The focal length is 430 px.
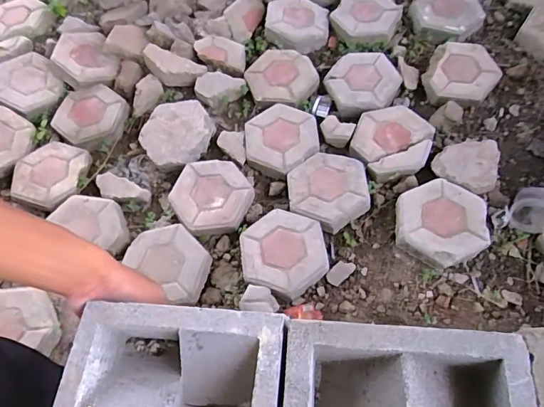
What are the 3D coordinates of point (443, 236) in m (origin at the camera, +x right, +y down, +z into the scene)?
(0.399, 0.077, 1.005)

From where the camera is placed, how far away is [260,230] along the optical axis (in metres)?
1.058

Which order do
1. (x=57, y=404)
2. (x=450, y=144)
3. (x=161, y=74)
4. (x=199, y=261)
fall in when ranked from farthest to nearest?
1. (x=161, y=74)
2. (x=450, y=144)
3. (x=199, y=261)
4. (x=57, y=404)

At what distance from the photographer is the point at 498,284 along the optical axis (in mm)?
995

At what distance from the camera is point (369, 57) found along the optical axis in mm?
1304

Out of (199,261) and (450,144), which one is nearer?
(199,261)

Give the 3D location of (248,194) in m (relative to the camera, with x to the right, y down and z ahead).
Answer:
(-0.063, -0.023, 1.134)

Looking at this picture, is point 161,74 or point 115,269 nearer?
point 115,269

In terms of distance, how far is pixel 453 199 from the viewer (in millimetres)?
1034

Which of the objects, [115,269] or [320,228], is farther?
[320,228]

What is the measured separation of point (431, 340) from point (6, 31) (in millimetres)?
1615

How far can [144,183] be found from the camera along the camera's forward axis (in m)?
1.193

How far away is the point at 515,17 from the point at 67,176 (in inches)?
57.29

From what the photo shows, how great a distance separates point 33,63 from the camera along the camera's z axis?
4.395ft

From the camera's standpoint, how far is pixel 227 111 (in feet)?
4.273

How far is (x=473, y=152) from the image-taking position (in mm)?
1104

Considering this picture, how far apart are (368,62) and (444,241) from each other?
611mm

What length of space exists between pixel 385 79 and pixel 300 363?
107.3 cm

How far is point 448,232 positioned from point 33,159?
1118 mm

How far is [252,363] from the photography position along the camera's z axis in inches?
15.52

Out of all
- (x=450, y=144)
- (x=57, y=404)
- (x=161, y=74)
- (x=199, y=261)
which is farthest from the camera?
(x=161, y=74)

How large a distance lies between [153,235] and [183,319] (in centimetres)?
68.2

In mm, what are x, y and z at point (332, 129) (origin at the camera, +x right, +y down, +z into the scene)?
(167, -204, 1196)
